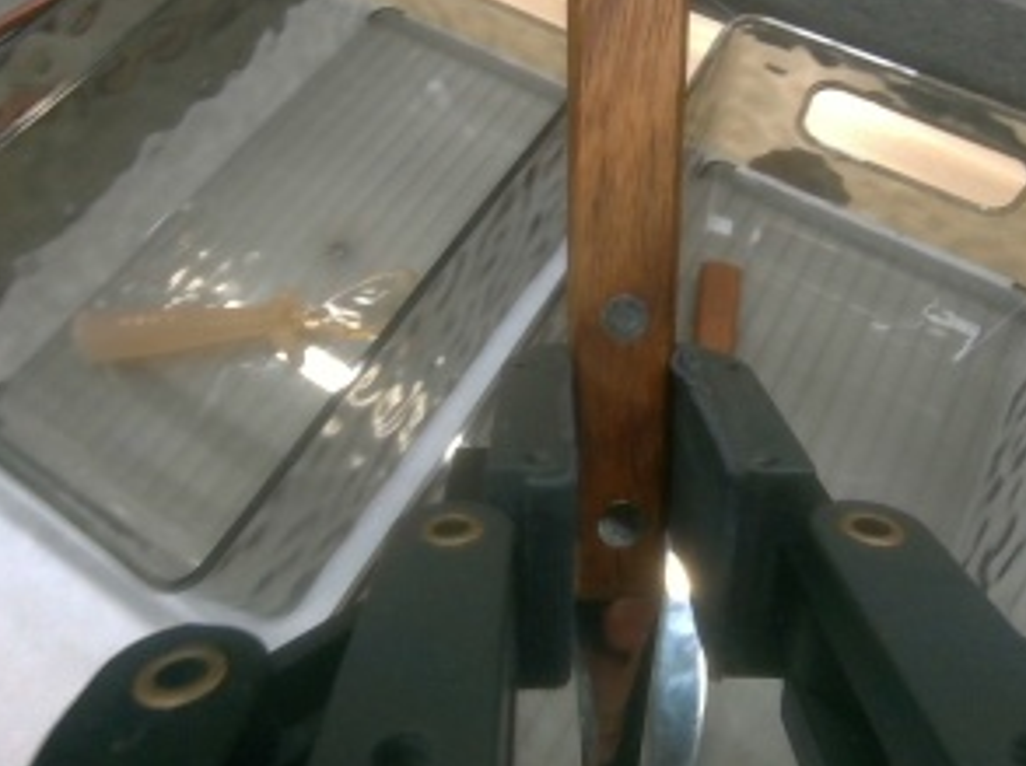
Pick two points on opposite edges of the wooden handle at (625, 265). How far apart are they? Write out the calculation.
Physical size ≈ 1.1 cm
Edges: (572, 265), (674, 265)
Size in the image = 674 − 572 = 102 px
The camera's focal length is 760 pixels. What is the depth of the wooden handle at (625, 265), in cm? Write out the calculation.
Distance from the camera = focal length × physical size ÷ size in the image = 760 × 1.1 ÷ 102 = 8.2 cm
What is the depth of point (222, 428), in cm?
28.3
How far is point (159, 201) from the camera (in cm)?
32.0
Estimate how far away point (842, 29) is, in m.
1.400
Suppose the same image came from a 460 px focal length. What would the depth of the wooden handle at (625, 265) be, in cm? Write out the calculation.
Distance from the camera = focal length × physical size ÷ size in the image = 460 × 1.1 ÷ 102 = 5.0 cm
